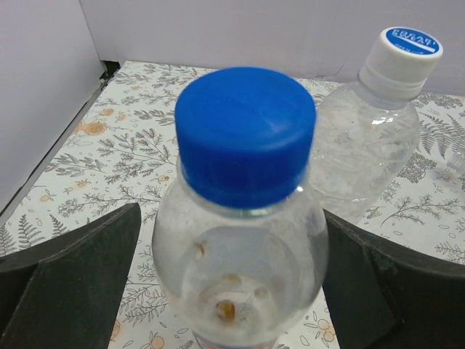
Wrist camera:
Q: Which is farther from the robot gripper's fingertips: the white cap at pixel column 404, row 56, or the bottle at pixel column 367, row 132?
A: white cap
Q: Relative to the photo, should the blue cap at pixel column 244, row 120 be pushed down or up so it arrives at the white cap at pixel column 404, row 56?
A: up
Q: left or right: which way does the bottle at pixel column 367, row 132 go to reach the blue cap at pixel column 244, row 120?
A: left
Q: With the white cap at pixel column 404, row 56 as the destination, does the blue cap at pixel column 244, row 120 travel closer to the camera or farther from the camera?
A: farther
